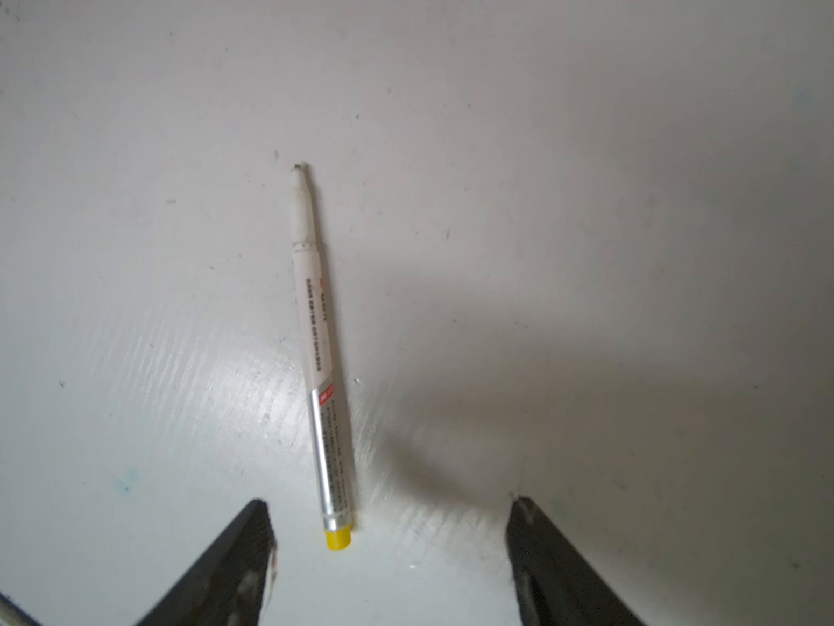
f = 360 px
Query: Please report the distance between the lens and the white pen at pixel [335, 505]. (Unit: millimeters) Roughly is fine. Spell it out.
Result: One hundred thirty-five millimetres.
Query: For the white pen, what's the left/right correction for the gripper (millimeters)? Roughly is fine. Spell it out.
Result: Left eighteen millimetres.
